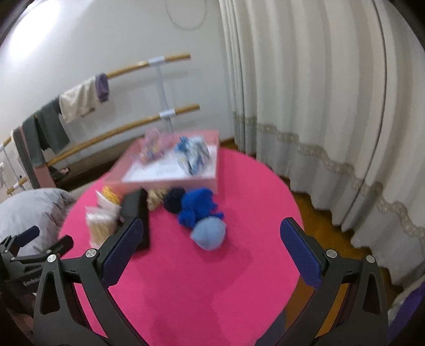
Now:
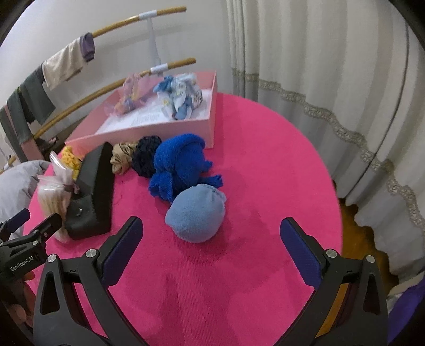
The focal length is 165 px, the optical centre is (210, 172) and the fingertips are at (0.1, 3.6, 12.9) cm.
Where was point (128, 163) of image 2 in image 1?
[160, 203]
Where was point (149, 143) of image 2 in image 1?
[177, 192]
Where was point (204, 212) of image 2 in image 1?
[214, 232]
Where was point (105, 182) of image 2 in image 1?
[144, 216]
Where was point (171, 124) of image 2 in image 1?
[190, 179]
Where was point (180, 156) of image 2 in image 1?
[199, 201]
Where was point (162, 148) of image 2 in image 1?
[186, 196]
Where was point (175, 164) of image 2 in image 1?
[195, 205]
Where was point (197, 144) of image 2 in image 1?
[208, 193]
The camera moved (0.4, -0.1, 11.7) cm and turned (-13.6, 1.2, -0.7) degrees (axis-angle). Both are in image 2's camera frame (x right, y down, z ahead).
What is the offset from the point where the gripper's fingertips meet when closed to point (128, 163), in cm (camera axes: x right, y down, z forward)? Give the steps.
In image 1: (160, 203)
Lens distortion: too large to triangulate
Depth ≈ 20.7 cm
Right of the camera ≈ -11.3 cm
Down from the camera ≈ -1.3 cm
Offset = (right, down, depth) − fingertips = (-11.3, -1.3, 20.7) − (0.1, 3.6, 12.9) = (-11.4, -4.9, 7.8) cm
Would closing now pinch that exact spot? no
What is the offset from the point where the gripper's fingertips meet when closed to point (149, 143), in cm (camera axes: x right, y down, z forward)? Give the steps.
In image 1: (177, 192)
Lens distortion: too large to triangulate
Depth ≈ 18.2 cm
Right of the camera ≈ -7.1 cm
Down from the camera ≈ -3.3 cm
Offset = (right, down, depth) − fingertips = (-7.1, -3.3, 18.2) − (0.1, 3.6, 12.9) = (-7.2, -6.9, 5.3) cm
Would closing now pinch that exact spot? no
